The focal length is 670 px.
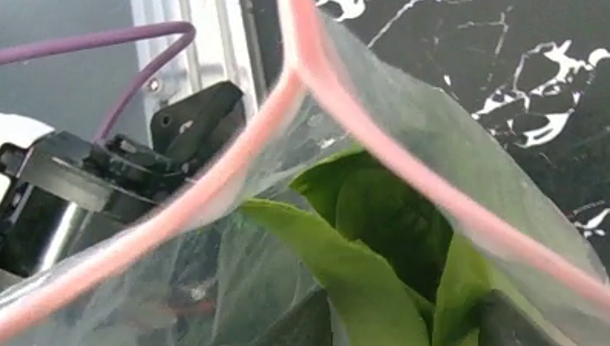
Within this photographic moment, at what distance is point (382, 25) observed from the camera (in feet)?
1.319

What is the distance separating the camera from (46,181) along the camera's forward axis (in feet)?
0.981

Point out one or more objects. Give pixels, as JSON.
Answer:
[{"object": "long green leaves", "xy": [397, 287]}]

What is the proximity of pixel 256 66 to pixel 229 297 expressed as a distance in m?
0.151

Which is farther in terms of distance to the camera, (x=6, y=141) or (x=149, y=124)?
(x=149, y=124)

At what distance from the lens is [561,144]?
329mm

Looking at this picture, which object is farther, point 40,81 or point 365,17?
point 40,81

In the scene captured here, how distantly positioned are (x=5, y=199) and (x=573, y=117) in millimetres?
268

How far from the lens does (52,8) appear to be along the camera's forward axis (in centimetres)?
57.3

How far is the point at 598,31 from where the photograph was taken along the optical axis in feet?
1.085

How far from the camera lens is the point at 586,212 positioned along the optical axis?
31.4 centimetres

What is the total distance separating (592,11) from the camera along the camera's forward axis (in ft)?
1.097

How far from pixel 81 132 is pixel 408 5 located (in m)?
0.267

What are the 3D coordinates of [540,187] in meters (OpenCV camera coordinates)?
(0.122, 0.007, 0.331)

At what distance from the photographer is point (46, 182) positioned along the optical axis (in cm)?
29.9

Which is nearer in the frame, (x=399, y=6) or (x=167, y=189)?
(x=167, y=189)

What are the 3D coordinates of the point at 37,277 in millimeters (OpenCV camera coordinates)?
(-113, 46, 303)

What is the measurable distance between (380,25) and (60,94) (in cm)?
27.1
